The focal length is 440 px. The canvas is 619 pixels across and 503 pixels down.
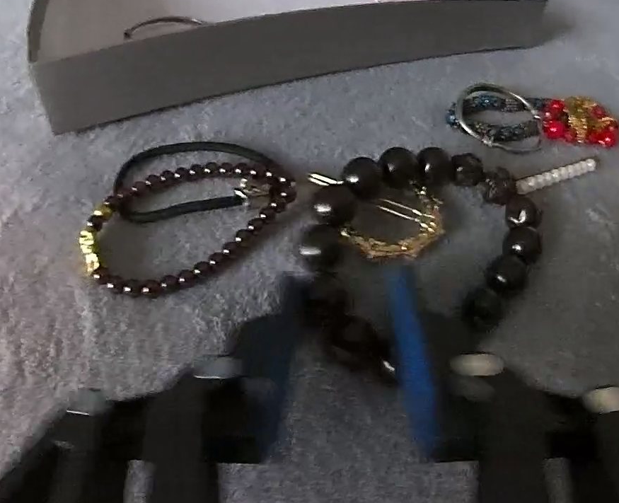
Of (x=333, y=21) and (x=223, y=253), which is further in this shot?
(x=333, y=21)

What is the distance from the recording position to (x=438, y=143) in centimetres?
17.2

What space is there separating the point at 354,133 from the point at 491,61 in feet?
0.39

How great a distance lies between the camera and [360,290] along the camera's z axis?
13.0cm

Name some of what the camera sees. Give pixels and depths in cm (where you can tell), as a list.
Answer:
- black bead bracelet [421,221]
- grey box [279,44]: 16.6 cm
- dark red bead bracelet [180,235]

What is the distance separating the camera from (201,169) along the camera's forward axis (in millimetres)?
151

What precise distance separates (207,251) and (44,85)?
91 mm

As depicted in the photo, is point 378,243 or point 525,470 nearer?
point 525,470

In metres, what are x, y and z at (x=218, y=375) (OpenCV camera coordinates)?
(-0.018, 0.025, 0.083)

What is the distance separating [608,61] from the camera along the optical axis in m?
0.25

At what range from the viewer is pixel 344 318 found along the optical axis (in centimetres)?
11.8

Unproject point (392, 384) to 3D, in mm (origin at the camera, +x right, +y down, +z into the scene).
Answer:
(21, 36, 113)

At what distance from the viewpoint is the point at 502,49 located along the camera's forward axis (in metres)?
0.23

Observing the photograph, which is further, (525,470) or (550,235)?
(550,235)

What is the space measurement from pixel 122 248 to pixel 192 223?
2.5 cm

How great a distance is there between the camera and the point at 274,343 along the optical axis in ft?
0.30

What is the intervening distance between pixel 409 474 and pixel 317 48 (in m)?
0.17

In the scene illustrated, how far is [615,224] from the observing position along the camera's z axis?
150 millimetres
